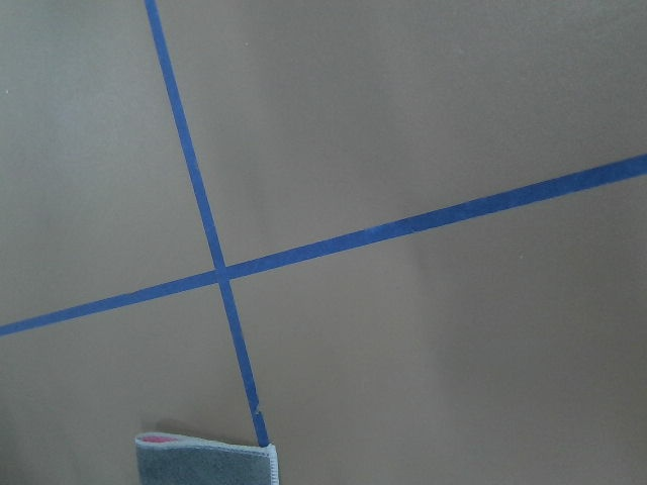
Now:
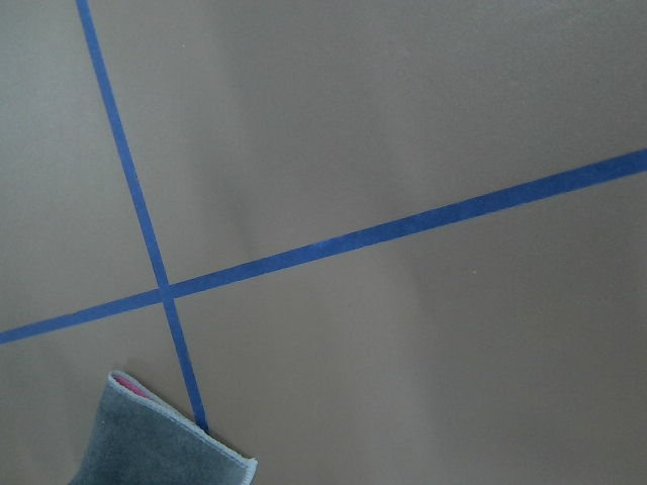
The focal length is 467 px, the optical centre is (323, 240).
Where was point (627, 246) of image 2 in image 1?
out of view
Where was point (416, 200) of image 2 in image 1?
[466, 189]
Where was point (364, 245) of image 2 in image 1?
[415, 230]
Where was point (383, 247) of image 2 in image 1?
[433, 232]
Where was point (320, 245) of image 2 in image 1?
[372, 230]
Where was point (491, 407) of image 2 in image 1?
[534, 385]
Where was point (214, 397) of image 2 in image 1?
[265, 373]
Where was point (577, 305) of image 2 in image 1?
[620, 289]
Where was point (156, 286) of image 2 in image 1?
[212, 268]
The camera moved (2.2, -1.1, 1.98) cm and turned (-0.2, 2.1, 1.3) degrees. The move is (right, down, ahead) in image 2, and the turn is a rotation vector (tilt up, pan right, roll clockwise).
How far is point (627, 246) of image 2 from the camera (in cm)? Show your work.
Same point in image 1: out of view, so can't triangulate
Estimated depth: about 22.3 cm
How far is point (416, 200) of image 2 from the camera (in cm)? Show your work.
Same point in image 1: (466, 189)
Lens distortion: small
Without the rotation = (466, 189) rotated by (0.2, -2.1, -1.3) degrees = (446, 185)
Disparity in x = 446 - 416 = 30 px
Pixels from centre = 446 - 323 = 123 px
Depth = (focal length * move right - pixels from centre * move ahead) / disparity = (467 * 2.2 - 123 * 1.98) / 30 = (1027.4 - 243.54) / 30 = 783.86 / 30 = 26.1 cm
